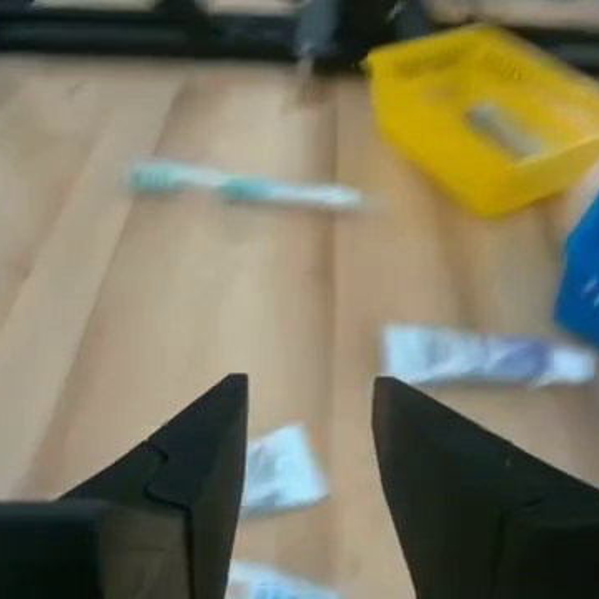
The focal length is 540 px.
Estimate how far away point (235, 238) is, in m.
0.344
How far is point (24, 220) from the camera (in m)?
0.354
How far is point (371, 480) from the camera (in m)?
0.244
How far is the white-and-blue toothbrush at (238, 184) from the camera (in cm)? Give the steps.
True size ≈ 15.5 cm
Endpoints: (132, 174), (359, 197)
Apparent size = √((359 - 132)² + (197 - 174)²) = 228 px
Depth = focal length · true size / apparent size = 540 · 15.5 / 228 = 36.7 cm
